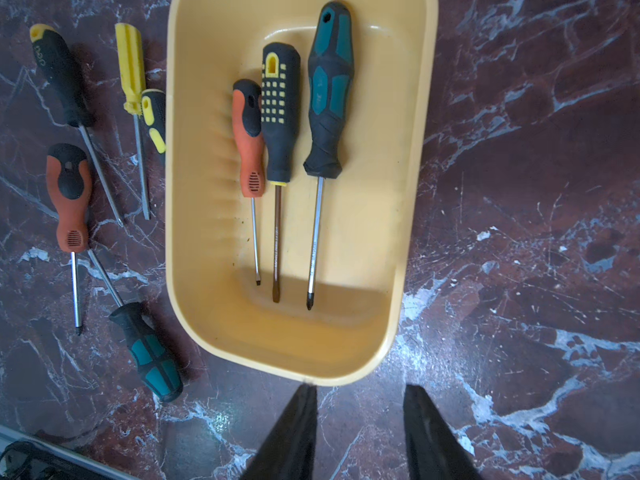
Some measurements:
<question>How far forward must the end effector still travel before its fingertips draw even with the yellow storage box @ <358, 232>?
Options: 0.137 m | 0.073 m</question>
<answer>0.137 m</answer>
